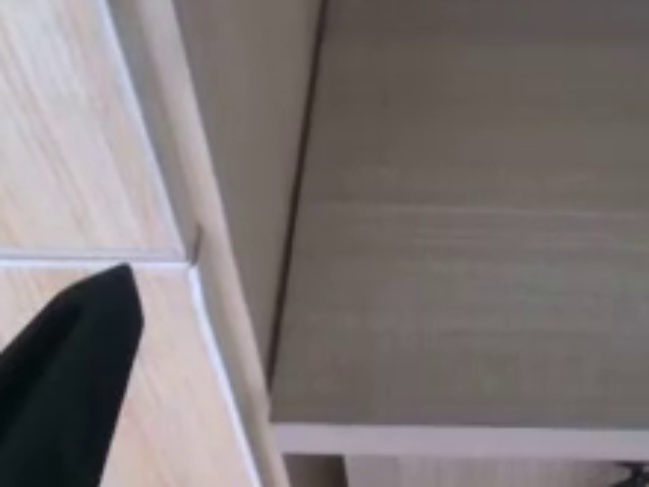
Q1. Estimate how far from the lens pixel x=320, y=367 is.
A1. Approximately 46.5 cm.

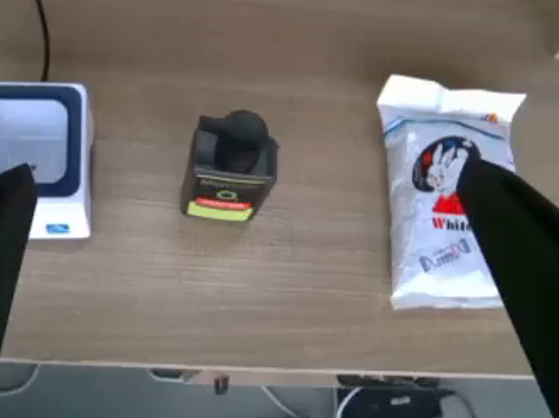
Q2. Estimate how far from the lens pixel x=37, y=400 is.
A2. Approximately 105.0 cm.

